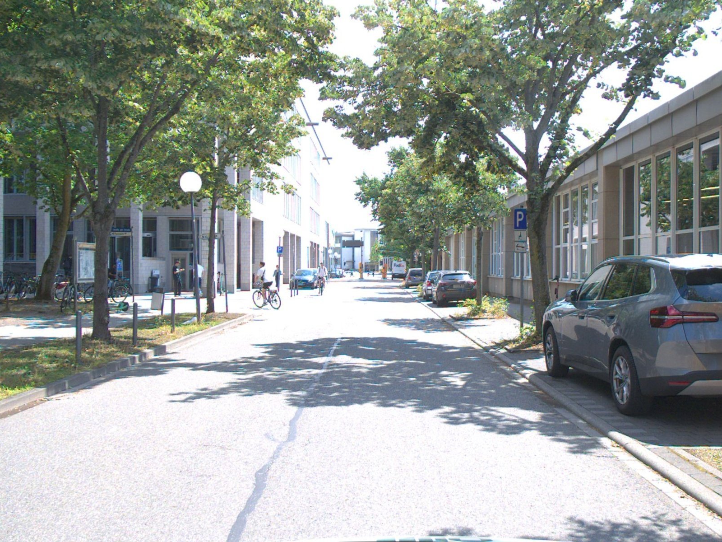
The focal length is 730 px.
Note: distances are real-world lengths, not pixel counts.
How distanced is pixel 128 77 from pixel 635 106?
8869 millimetres

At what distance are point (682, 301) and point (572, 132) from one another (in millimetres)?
8836

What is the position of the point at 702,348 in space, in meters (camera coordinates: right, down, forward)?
(3.12, 0.68, 6.51)

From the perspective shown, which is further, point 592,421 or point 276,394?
point 276,394

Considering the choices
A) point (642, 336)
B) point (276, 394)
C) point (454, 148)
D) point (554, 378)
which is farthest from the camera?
point (454, 148)

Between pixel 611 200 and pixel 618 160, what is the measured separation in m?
1.45

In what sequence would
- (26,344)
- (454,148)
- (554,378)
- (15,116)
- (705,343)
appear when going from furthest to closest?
(454,148) > (26,344) > (15,116) > (554,378) > (705,343)

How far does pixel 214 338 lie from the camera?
17334 millimetres

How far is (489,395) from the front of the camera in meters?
9.16

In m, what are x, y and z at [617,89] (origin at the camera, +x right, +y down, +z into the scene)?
(4.37, -2.95, 12.20)

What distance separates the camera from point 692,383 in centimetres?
691

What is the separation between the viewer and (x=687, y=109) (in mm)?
14323

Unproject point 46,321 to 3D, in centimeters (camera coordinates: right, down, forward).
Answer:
(-835, 128, 1980)

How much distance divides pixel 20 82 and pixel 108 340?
477 centimetres

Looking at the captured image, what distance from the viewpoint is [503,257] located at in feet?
116

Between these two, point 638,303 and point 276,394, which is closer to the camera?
point 638,303

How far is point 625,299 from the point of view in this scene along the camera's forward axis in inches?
311

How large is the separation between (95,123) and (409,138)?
7194 mm

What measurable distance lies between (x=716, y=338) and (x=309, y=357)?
25.0 ft

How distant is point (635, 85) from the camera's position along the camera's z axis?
11829mm

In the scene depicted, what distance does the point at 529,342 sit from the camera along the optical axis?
14113 millimetres

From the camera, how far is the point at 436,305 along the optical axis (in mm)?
31474

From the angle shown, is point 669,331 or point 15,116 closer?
point 669,331
